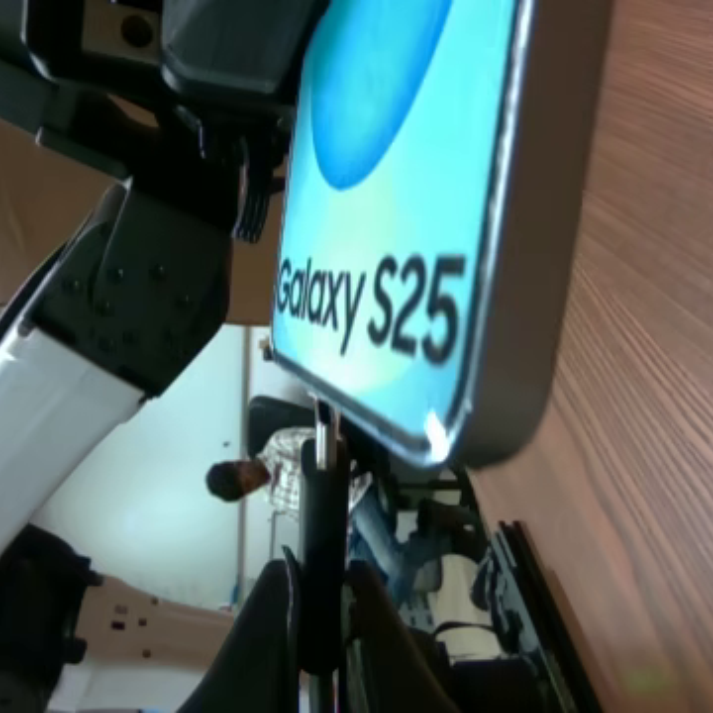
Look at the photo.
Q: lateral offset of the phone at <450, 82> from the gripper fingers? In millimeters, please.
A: Right by 11 millimeters
